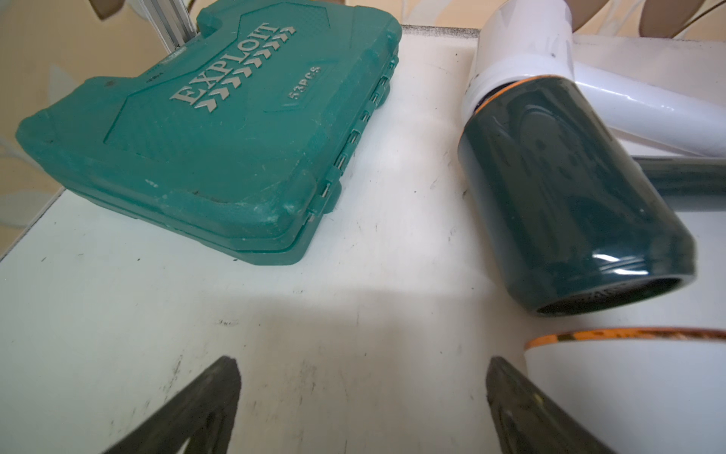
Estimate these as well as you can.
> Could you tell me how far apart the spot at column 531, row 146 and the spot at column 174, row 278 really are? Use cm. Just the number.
22.2
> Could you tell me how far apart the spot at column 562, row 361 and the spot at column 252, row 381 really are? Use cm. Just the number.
14.2
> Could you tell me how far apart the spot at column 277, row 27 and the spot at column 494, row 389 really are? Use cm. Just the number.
28.0
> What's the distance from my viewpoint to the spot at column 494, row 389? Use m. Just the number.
0.089
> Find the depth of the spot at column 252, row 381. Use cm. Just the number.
13.3
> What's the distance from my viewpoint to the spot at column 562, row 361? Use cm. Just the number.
9.6
